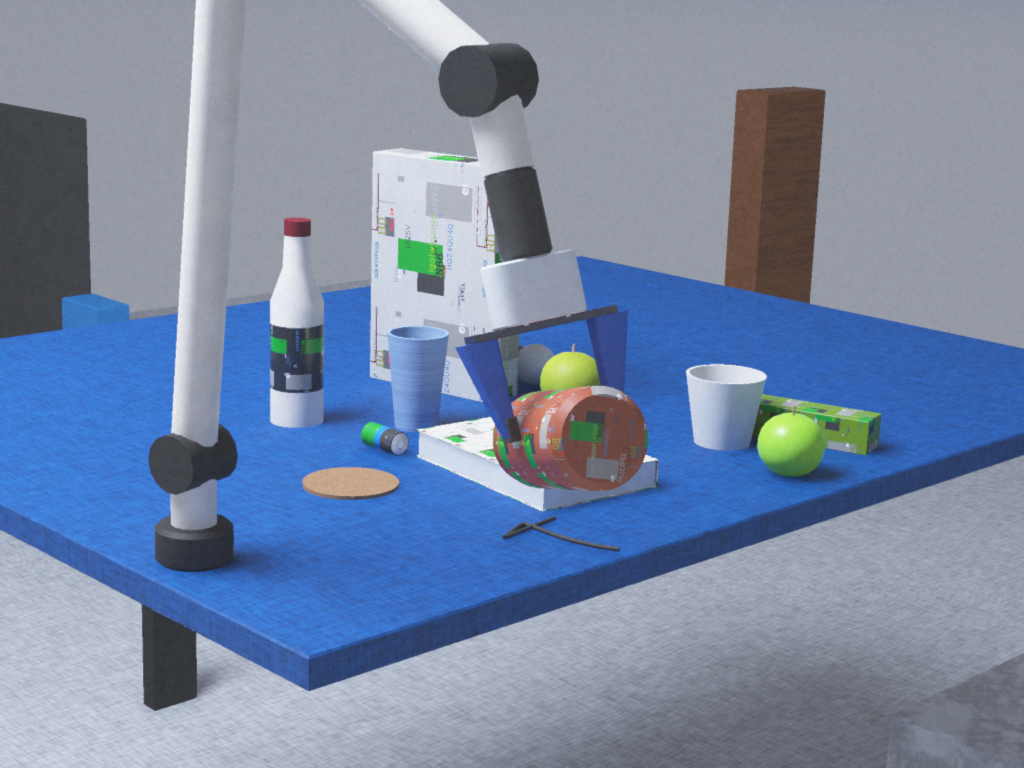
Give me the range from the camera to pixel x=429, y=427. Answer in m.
The depth is 2.00 m.
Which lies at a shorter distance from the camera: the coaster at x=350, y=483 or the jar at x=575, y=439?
The nearer one is the jar.
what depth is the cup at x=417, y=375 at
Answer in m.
Around 1.98 m.
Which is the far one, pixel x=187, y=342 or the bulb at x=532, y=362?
My answer is the bulb at x=532, y=362.
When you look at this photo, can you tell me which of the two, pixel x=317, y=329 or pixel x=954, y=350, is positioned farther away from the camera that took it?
Pixel x=954, y=350 is more distant.
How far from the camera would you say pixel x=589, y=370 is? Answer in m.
I'd estimate 2.07 m.
